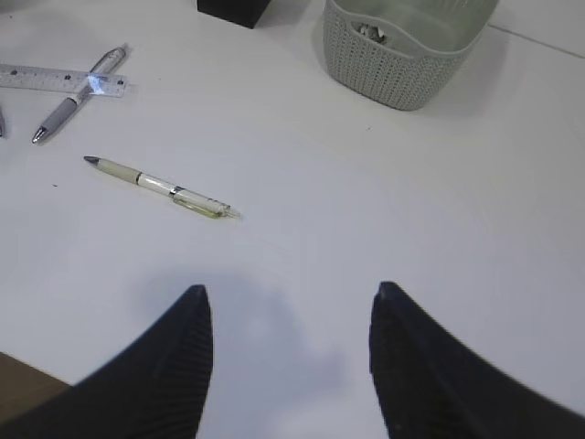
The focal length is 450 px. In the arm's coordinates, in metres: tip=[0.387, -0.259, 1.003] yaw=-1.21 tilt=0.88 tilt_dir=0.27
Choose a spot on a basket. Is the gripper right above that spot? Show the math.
Basket: at (395, 50)
Going straight down, the gripper lands at: (250, 376)
Gap right in the image ~ 0.125 m
Gap up in the image ~ 0.280 m
Image right, in the arm's axes = (cos(yaw), sin(yaw)) = (cos(-1.21), sin(-1.21)) = (0.353, -0.936)
Image up, in the arm's axes = (-sin(yaw), cos(yaw)) = (0.936, 0.353)
Move = gap right * image right + gap up * image up = 0.125 * (0.353, -0.936) + 0.280 * (0.936, 0.353) = (0.306, -0.018) m
Goal = tip + move = (0.387, -0.259) + (0.306, -0.018) = (0.693, -0.277) m
Length of the move = sqrt(0.306**2 + (-0.018)**2) = 0.307 m
Lined up (within 0.02 m)? 0.307 >= 0.02, so no
